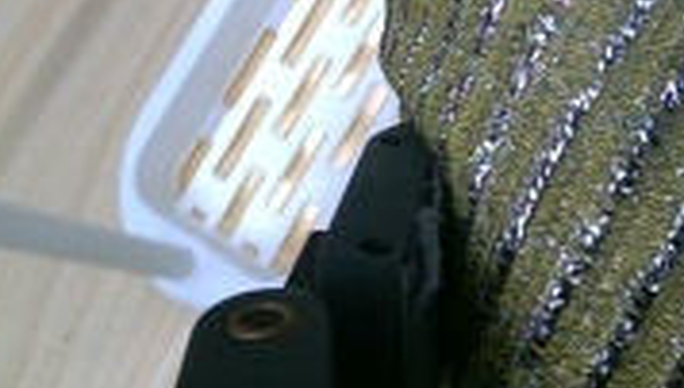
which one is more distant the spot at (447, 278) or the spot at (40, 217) the spot at (40, 217)
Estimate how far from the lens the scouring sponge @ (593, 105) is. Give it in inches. 3.1 inches
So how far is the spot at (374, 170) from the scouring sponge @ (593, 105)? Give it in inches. 1.0 inches
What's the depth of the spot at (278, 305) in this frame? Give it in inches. 3.0 inches
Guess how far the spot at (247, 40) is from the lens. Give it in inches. 8.4 inches
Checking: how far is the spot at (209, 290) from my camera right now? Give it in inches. 7.5 inches
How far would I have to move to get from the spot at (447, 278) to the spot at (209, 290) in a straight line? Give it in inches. 4.2 inches
